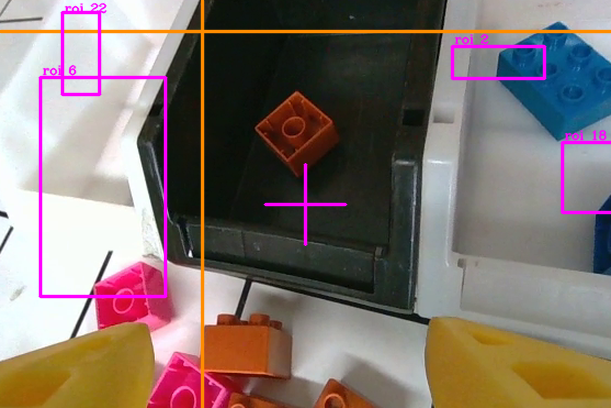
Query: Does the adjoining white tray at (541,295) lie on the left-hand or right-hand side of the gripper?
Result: Right.
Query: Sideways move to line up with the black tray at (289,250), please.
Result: 0.3 centimetres to the right.
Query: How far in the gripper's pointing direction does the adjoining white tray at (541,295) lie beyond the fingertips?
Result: Approx. 4.4 centimetres.
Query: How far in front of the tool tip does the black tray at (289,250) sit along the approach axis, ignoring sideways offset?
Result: Approx. 8.5 centimetres.
